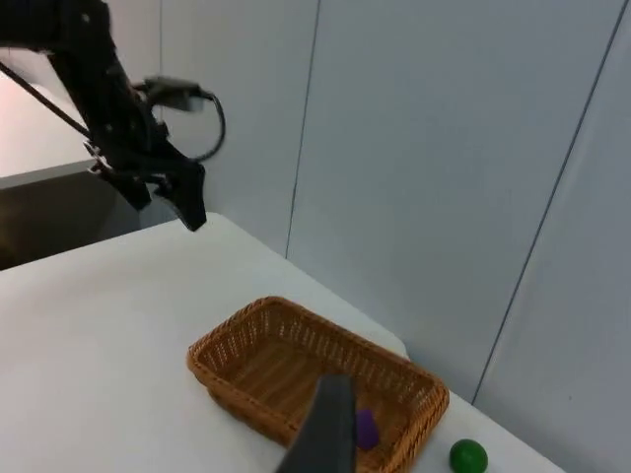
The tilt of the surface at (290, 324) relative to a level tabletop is 75°.
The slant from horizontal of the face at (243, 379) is 1°.
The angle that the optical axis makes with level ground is 29°.
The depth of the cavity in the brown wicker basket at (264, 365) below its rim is 2.3 inches.
